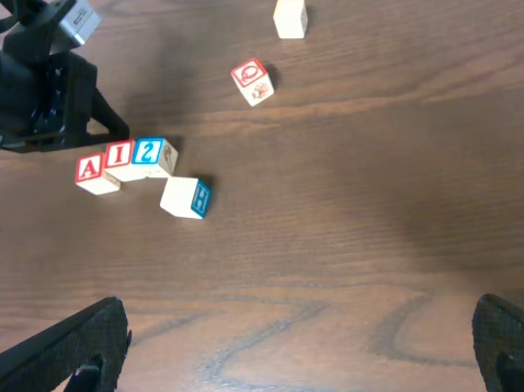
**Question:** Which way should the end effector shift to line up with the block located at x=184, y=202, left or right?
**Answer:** left

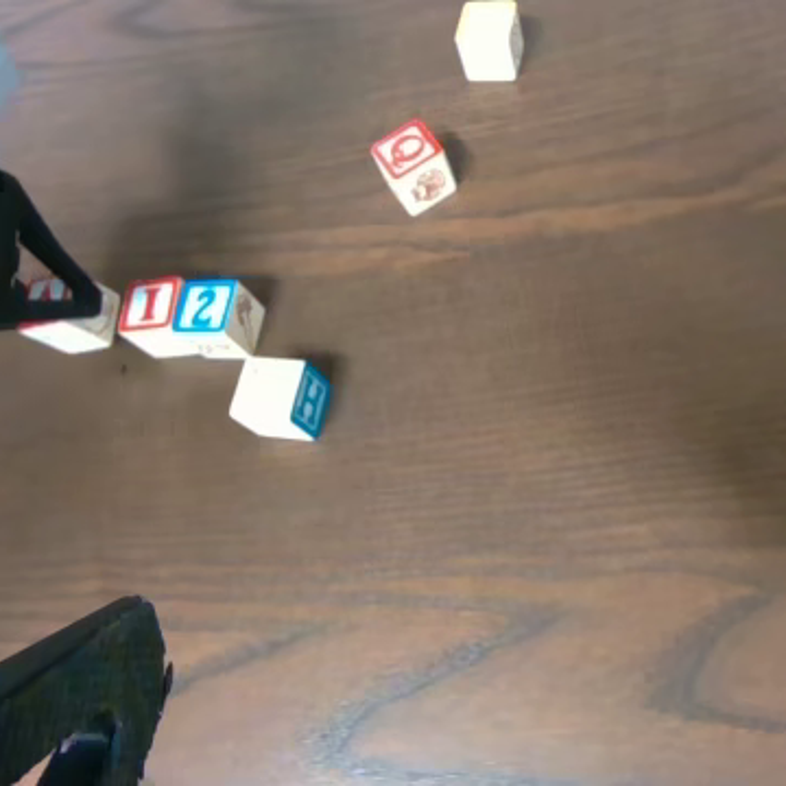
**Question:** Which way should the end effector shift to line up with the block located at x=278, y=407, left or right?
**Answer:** left

